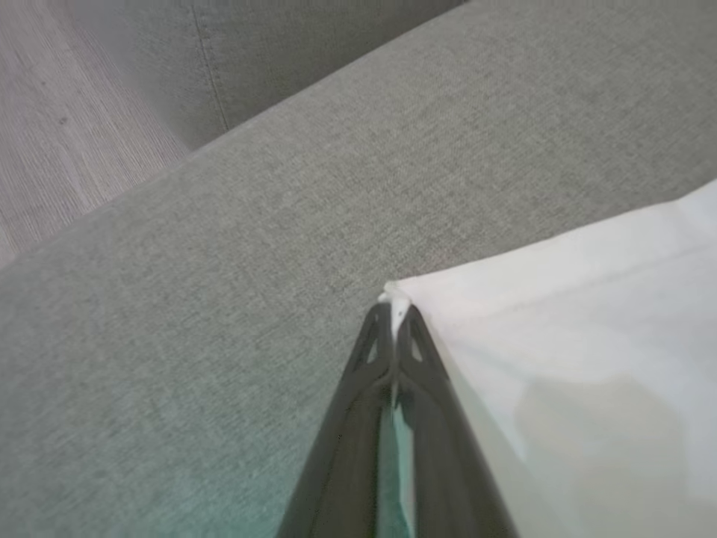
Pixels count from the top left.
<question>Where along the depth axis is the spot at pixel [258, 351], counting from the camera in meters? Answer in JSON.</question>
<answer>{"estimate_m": 0.101}</answer>
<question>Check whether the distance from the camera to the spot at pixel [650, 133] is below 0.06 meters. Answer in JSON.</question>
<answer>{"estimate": false}</answer>
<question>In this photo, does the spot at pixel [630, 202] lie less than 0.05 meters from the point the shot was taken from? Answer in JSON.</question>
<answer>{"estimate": false}</answer>
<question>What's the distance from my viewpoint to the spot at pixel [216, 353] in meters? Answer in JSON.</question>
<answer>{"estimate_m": 0.102}</answer>
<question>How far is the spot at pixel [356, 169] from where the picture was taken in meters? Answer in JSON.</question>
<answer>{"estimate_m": 0.118}</answer>
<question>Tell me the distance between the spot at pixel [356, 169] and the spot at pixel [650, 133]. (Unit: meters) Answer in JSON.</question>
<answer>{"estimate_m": 0.098}</answer>
